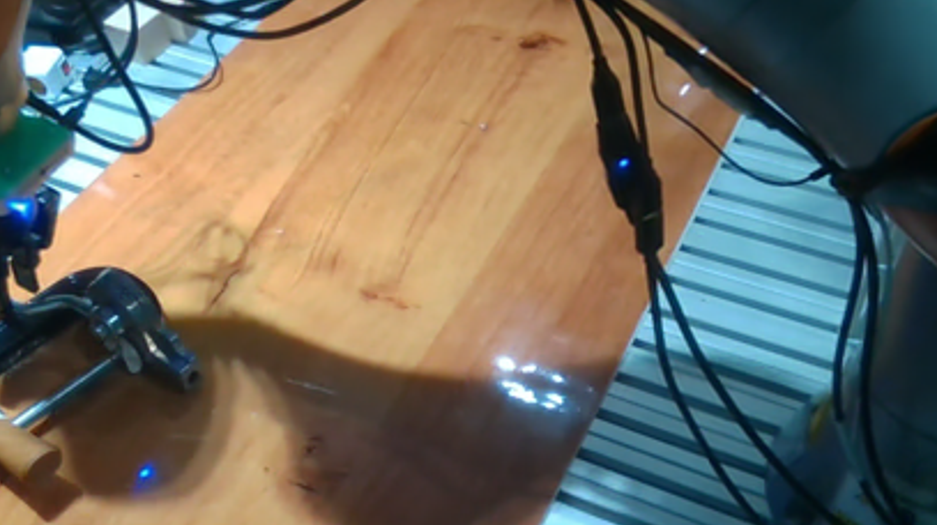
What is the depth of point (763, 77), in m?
0.535
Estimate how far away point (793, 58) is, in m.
0.512
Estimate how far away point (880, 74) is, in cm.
49.5
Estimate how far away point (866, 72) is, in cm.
49.7
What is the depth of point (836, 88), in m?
0.509
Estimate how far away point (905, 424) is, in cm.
67.5
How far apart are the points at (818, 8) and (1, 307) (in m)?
0.727
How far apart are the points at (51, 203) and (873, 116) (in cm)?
68.4
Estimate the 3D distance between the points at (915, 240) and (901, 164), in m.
0.042
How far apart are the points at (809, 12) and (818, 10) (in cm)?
0.4
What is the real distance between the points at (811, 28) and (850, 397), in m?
0.304
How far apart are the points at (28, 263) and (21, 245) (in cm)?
4.4
